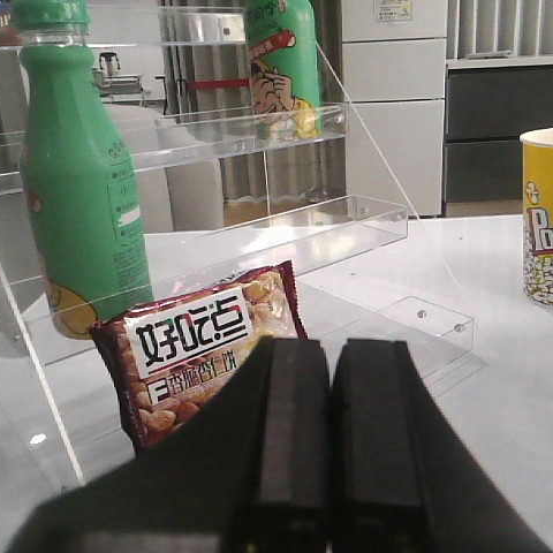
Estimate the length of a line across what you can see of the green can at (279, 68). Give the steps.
Real size ≈ 6.3 cm
Opposite edges: (250, 71), (316, 66)
Size in the image = √((316 − 250)² + (71 − 66)²) = 66 px
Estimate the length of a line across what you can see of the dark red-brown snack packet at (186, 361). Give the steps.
Real size ≈ 13.3 cm
Opposite edges: (115, 386), (301, 323)
Size in the image = √((301 − 115)² + (386 − 323)²) = 196 px
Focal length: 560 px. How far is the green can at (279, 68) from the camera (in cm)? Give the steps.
Depth = focal length × real size ÷ size in the image = 560 × 6.3 ÷ 66 = 53.5 cm
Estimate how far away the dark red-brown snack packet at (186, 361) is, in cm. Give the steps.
Depth = focal length × real size ÷ size in the image = 560 × 13.3 ÷ 196 = 38.0 cm
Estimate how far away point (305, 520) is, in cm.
7.1
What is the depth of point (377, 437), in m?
0.081
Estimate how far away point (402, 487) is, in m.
0.072
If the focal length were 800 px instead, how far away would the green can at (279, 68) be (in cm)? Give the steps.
Depth = focal length × real size ÷ size in the image = 800 × 6.3 ÷ 66 = 76.4 cm
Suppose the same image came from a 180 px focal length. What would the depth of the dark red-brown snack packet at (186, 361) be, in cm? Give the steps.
Depth = focal length × real size ÷ size in the image = 180 × 13.3 ÷ 196 = 12.2 cm
